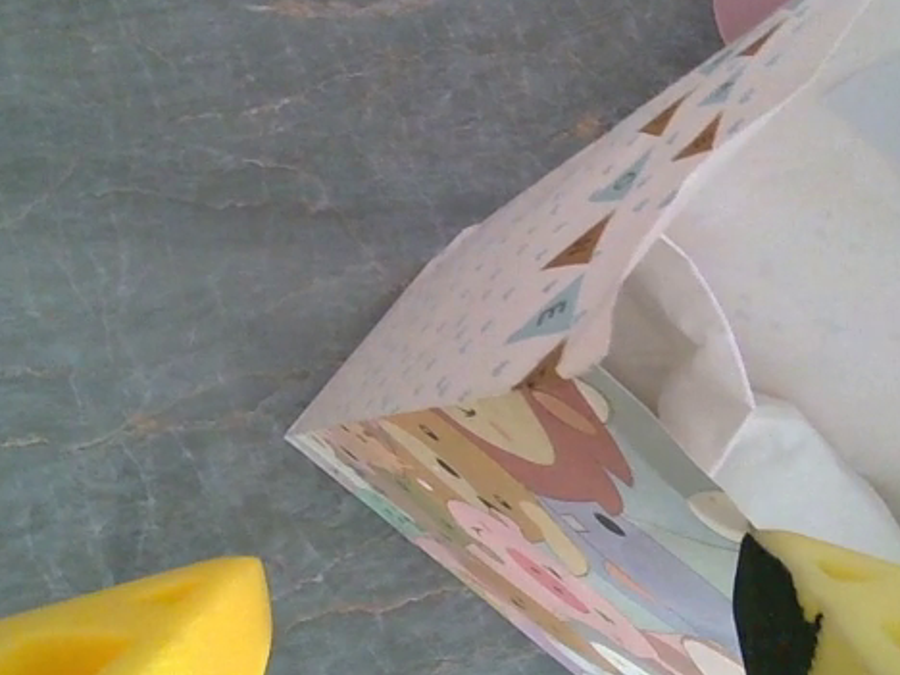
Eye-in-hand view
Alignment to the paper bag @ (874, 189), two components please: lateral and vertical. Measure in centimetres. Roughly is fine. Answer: Right: 9 centimeters, then up: 1 centimeter
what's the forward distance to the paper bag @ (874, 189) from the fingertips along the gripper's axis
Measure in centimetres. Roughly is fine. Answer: 11 centimeters
